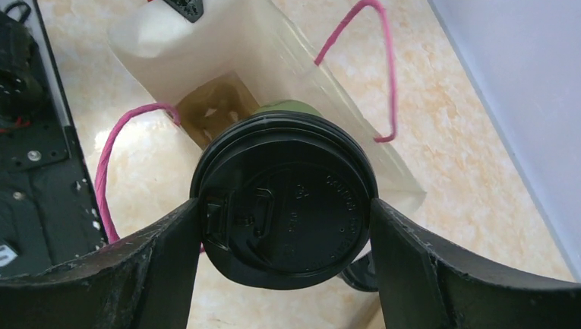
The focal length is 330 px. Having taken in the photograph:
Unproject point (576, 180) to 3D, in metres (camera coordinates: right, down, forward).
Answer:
(0.510, 0.028, 0.570)

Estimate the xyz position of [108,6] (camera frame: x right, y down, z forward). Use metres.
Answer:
(-0.289, -0.252, 0.520)

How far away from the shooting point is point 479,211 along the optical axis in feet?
1.930

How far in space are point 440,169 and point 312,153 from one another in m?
0.527

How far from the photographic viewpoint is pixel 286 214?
143 millimetres

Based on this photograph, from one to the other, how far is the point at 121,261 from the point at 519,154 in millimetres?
752

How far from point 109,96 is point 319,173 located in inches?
18.06

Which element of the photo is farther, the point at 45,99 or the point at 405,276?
the point at 45,99

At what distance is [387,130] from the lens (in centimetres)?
58.6

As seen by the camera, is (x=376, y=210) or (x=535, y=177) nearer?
(x=376, y=210)

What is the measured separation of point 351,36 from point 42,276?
2.085 ft

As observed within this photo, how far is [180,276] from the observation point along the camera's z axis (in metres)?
0.112

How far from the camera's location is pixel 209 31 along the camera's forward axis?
0.836 ft

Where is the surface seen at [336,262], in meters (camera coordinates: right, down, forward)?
(0.021, 0.045, 0.152)

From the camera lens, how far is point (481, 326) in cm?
6.0

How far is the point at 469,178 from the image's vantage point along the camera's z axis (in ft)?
1.972

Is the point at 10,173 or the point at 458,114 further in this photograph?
the point at 458,114

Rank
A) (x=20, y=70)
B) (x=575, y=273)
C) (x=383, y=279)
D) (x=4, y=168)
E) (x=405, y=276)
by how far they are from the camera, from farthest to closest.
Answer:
(x=575, y=273)
(x=4, y=168)
(x=20, y=70)
(x=383, y=279)
(x=405, y=276)

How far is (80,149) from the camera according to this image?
46.2 cm

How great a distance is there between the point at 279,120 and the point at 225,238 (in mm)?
56

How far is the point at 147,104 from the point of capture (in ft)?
1.606

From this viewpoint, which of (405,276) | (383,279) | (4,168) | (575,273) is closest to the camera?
(405,276)

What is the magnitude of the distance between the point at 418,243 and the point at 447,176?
1.827ft
